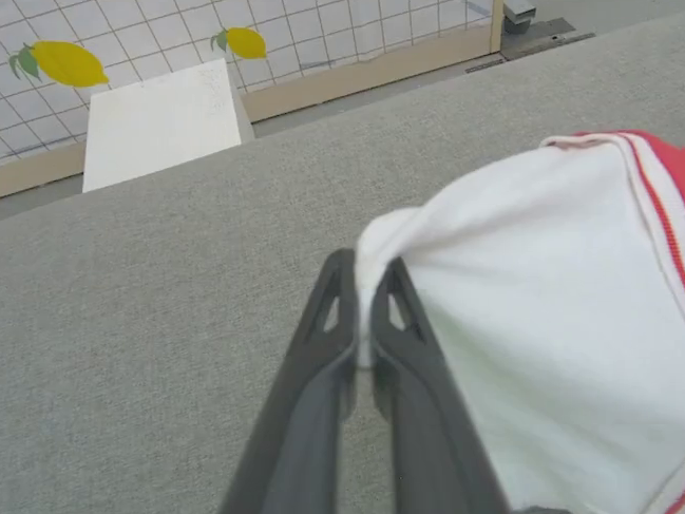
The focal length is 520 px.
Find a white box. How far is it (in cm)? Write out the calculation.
Pixel: (163, 121)
Edge pixels: (86, 144), (239, 98)
Size in pixels = sqrt((239 - 86)^2 + (144 - 98)^2) = 160 px
True size ≈ 22.7 cm
Distance = focal length * true size / size in pixels = 520 * 22.7 / 160 = 73.8 cm
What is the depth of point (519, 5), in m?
0.891
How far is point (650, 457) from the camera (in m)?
0.129
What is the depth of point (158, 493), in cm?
21.9
